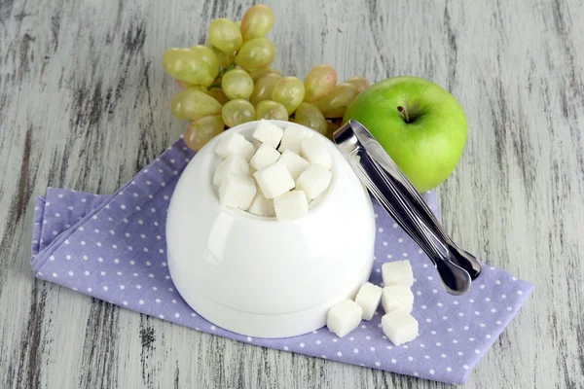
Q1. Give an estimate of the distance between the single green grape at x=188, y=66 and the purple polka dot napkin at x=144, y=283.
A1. ~13.6 centimetres.

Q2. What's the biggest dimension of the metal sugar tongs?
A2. ~11.8 centimetres.

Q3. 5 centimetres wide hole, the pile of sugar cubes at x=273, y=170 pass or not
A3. No.

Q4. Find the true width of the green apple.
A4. ~7.0 centimetres.

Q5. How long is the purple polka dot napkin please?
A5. ~27.6 centimetres.

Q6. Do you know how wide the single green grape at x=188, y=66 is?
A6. ~1.9 centimetres.

